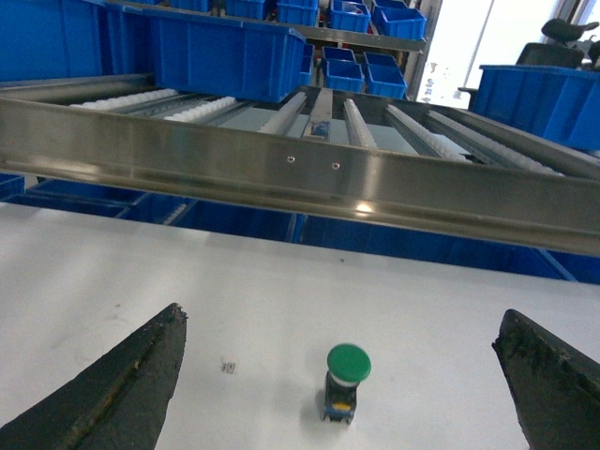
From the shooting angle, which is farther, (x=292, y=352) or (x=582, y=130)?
(x=582, y=130)

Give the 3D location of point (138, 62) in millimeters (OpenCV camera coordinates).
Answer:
(-435, -440, 959)

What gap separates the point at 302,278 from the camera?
51.9 centimetres

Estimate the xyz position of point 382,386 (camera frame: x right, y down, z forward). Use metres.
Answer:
(0.079, 0.161, 0.392)

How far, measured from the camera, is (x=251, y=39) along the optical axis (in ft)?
2.83

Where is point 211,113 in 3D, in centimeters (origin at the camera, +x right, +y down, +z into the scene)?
(-19.1, -23.8, 74.5)

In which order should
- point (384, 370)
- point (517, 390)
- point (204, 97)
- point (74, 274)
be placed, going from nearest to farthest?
point (517, 390) < point (384, 370) < point (74, 274) < point (204, 97)

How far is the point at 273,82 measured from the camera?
907mm

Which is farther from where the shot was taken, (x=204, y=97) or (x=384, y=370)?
(x=204, y=97)

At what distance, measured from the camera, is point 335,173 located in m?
0.48

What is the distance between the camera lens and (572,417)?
0.244ft

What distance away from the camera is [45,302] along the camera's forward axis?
1.415 ft

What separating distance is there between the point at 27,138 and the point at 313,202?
0.38 metres

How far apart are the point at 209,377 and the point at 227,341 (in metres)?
0.05

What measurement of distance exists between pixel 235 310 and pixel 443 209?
0.30 meters

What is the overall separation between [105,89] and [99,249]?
0.43 metres

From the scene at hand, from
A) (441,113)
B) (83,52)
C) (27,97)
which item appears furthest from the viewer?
(441,113)

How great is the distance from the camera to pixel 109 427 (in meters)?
0.07

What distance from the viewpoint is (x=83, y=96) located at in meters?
0.71

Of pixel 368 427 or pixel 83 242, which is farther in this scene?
pixel 83 242

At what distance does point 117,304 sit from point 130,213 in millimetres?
760

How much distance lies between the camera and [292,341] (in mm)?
427

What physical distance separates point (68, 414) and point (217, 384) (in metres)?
0.34
